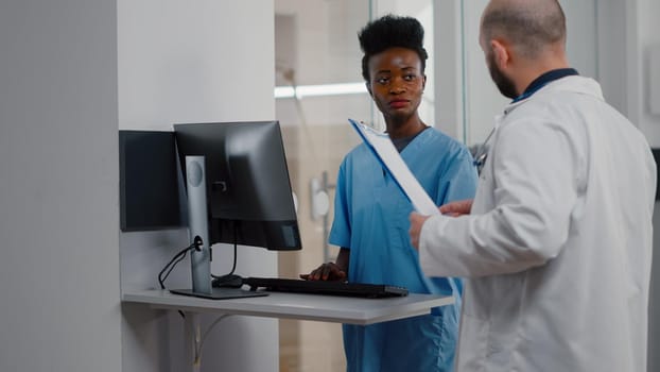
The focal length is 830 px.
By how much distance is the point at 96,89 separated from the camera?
2.05 m

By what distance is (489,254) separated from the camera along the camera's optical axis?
1390mm

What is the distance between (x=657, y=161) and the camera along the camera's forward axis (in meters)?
3.52

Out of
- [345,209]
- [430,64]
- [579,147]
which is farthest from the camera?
[430,64]

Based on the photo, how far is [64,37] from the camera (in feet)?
6.90

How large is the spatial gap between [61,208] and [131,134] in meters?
0.27

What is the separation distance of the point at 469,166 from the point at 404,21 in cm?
47

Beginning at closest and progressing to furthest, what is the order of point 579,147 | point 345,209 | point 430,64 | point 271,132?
point 579,147 → point 271,132 → point 345,209 → point 430,64

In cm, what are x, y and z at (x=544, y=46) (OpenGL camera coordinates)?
(39, 25, -150)

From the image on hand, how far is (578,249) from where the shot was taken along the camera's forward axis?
1407 mm

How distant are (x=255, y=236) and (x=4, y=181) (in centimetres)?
73

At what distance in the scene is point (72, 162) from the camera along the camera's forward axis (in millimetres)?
2092

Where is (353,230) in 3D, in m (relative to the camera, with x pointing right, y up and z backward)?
(0.06, -0.12, -2.21)

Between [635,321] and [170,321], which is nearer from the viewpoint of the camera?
[635,321]

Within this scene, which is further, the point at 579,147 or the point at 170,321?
the point at 170,321

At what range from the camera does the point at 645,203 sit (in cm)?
151

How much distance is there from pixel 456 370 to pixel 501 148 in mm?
436

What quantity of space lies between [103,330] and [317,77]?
1345 mm

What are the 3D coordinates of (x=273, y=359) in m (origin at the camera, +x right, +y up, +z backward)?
(-0.18, -0.55, -2.62)

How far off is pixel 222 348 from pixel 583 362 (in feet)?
4.11

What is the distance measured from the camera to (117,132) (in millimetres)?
2027

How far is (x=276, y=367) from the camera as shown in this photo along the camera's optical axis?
2.65 m
